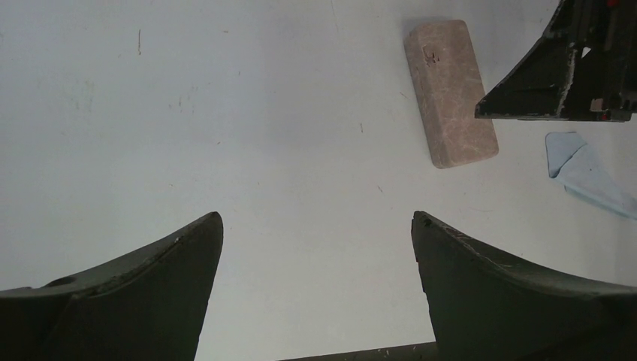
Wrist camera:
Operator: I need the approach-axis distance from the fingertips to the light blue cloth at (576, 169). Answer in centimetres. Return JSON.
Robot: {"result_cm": 19.5}
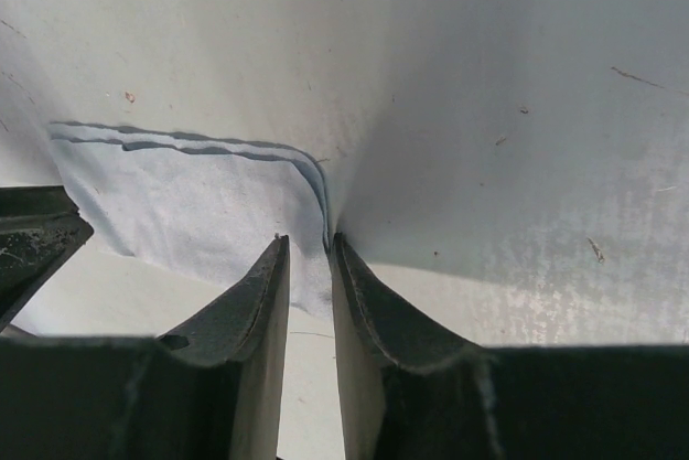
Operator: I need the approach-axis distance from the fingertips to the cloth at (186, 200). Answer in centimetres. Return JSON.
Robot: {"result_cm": 3.0}
